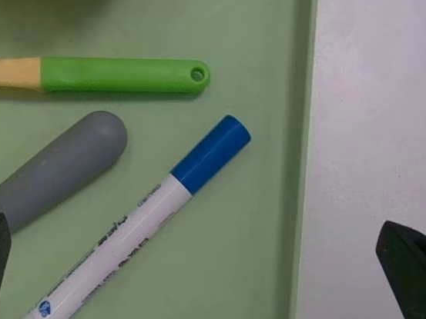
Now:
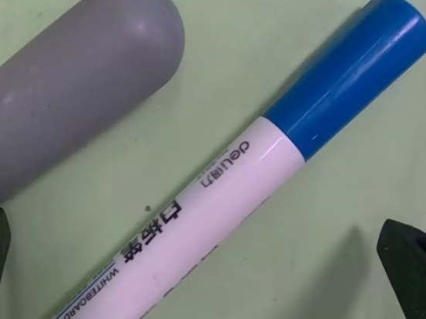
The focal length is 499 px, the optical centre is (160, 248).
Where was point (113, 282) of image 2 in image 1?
[92, 256]
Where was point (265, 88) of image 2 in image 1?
[175, 159]
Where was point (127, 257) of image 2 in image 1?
[99, 243]
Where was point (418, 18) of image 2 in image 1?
[238, 125]
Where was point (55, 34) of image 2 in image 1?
[67, 134]
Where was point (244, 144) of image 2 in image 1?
[158, 185]
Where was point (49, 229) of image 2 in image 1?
[63, 232]
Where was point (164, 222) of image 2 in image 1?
[118, 225]
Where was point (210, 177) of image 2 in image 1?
[141, 202]
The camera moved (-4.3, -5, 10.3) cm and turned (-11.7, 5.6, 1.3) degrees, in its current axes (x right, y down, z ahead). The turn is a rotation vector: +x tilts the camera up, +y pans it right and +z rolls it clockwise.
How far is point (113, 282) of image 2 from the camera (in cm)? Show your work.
In image 1: (92, 256)
Lens distortion: small
Without the rotation = (92, 256) rotated by (11.7, -5.6, -1.3) degrees = (39, 154)
Shift in y = 154 - 282 = -128 px
Pixels from centre = 154 - 248 = -94 px
Depth = (focal length * move down - pixels from centre * move ahead) / shift = (499 * (-5) - (-94) * 10.3) / (-128) = (-2495 - (-968.2)) / (-128) = -1526.8 / (-128) = 11.9 cm
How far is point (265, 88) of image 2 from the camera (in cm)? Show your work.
In image 1: (175, 159)
Lens distortion: small
Without the rotation = (175, 159) rotated by (11.7, -5.6, -1.3) degrees = (122, 48)
Shift in x = 122 - 265 = -143 px
Pixels from centre = 122 - 160 = -38 px
Depth = (focal length * move right - pixels from centre * move ahead) / shift = (499 * (-4.3) - (-38) * 10.3) / (-143) = (-2145.7 - (-391.4)) / (-143) = -1754.3 / (-143) = 12.3 cm
